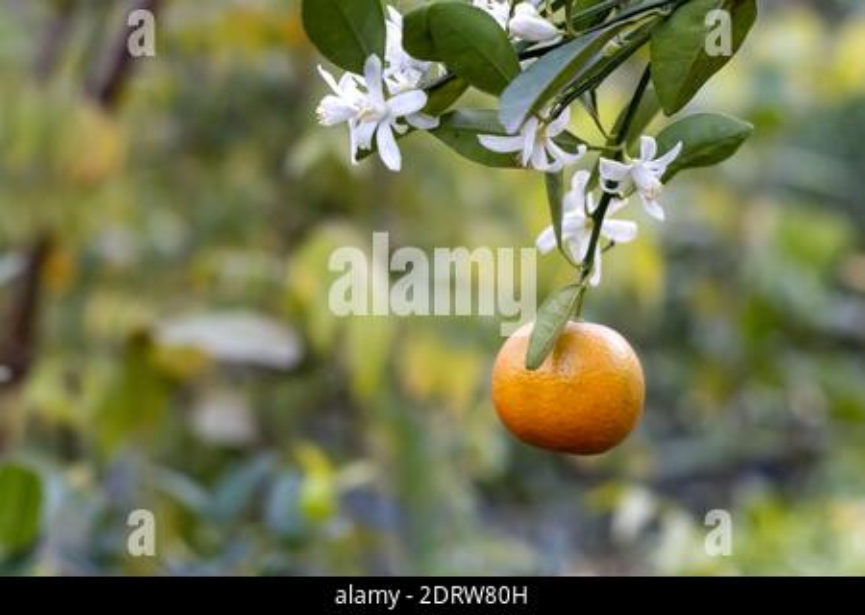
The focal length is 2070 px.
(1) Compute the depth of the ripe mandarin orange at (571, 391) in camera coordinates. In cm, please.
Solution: Close to 61.2cm.
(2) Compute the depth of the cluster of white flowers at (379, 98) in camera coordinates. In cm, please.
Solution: Close to 58.4cm.
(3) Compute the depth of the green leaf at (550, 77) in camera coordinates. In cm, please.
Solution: Close to 55.5cm.
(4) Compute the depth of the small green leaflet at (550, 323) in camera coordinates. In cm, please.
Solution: Close to 59.7cm.
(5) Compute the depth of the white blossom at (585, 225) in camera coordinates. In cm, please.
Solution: Close to 63.7cm.
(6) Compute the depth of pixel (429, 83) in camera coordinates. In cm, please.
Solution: Close to 59.9cm.
